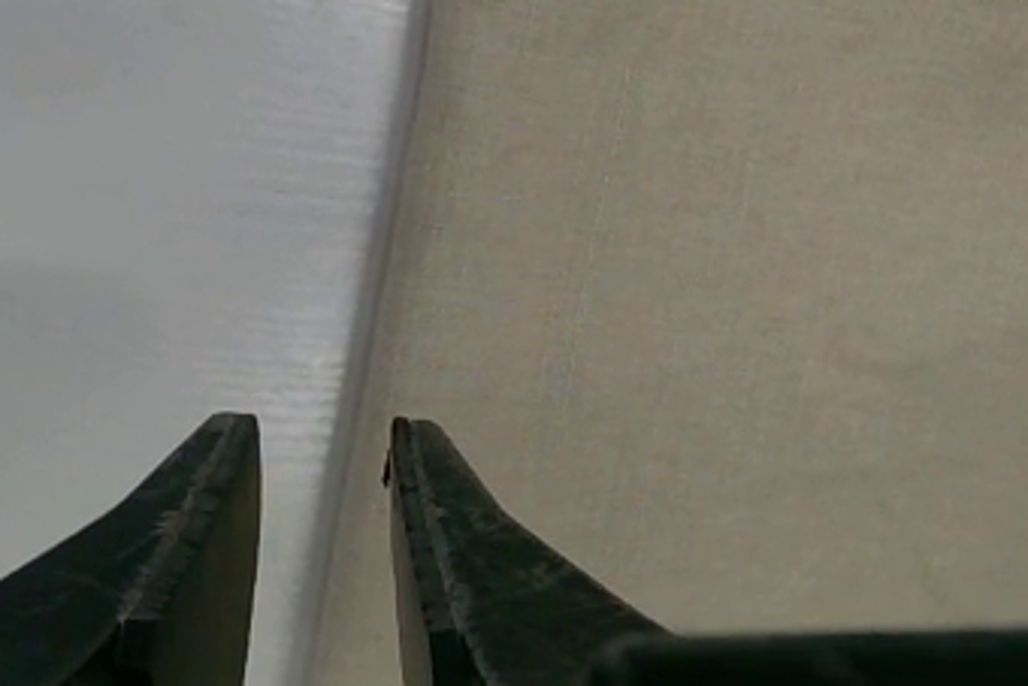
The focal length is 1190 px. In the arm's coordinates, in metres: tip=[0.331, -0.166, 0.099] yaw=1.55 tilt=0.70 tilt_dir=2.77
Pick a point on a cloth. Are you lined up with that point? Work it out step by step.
Cloth: at (854, 270)
Spot straight below the gripper: (216, 291)
Gap right in the picture ≈ 0.145 m
Gap up in the picture ≈ -0.005 m
Picture right, in the arm's axes = (cos(yaw), sin(yaw)) = (cos(1.55), sin(1.55)) = (0.021, 1.000)
Picture up, in the arm's axes = (-sin(yaw), cos(yaw)) = (-1.000, 0.021)
Move = gap right × picture right + gap up × picture up = 0.145 × (0.021, 1.000) + (-0.005) × (-1.000, 0.021) = (0.008, 0.145) m
New position = tip + move = (0.331, -0.166) + (0.008, 0.145) = (0.339, -0.021) m
Length of the move = √(0.008² + 0.145²) = 0.145 m
Lined up (within 0.02 m)? 0.145 ≥ 0.02, so no
